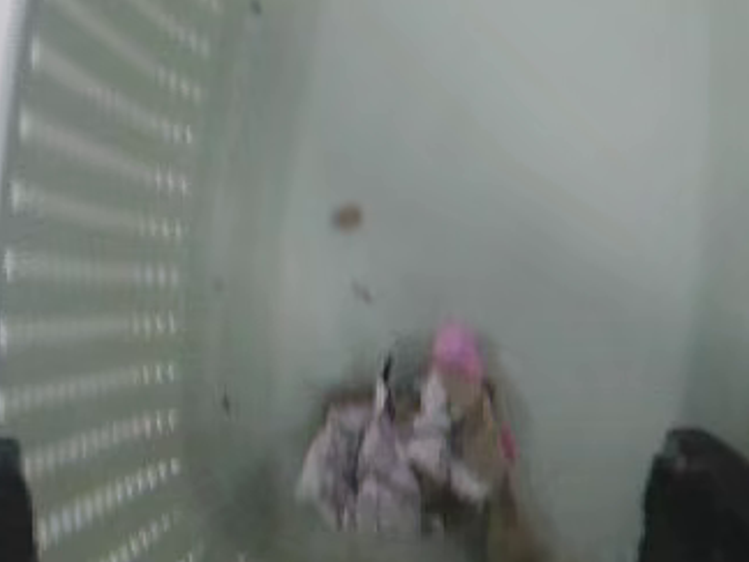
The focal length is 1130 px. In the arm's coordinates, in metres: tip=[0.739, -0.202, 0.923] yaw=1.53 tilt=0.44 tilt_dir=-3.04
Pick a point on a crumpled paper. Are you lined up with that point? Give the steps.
Crumpled paper: pixel (410, 449)
Going straight down, the gripper lands at: (362, 352)
Error right in the image ~ 0.010 m
Error up in the image ~ -0.019 m
Image right, in the arm's axes = (cos(yaw), sin(yaw)) = (cos(1.53), sin(1.53)) = (0.041, 0.999)
Image up, in the arm's axes = (-sin(yaw), cos(yaw)) = (-0.999, 0.041)
Move = error right * image right + error up * image up = 0.010 * (0.041, 0.999) + (-0.019) * (-0.999, 0.041) = (0.019, 0.009) m
Target = tip + move = (0.739, -0.202) + (0.019, 0.009) = (0.758, -0.193) m
Distance to move = sqrt(0.019**2 + 0.009**2) = 0.021 m
Lined up (within 0.02 m)? 0.021 >= 0.02, so no
